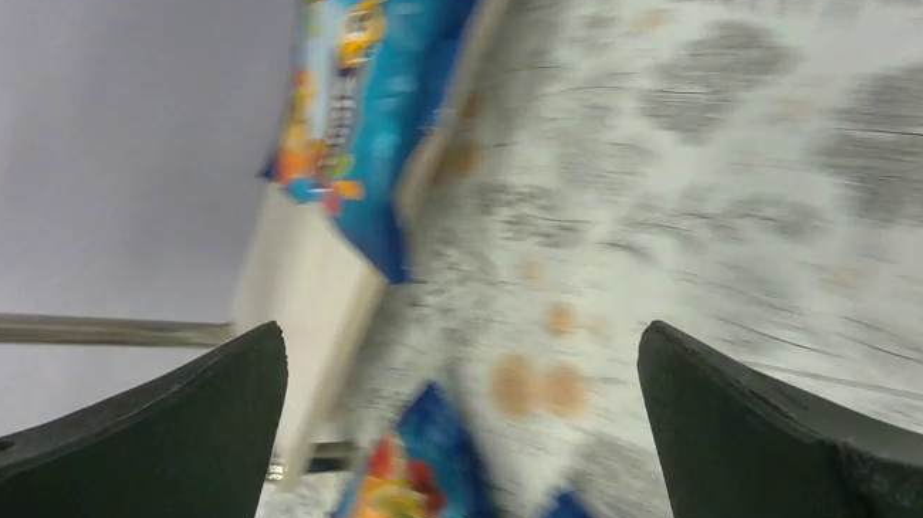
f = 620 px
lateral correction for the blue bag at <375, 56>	Left 4.7 cm
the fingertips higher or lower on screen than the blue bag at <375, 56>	Lower
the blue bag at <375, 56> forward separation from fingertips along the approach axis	20.9 cm
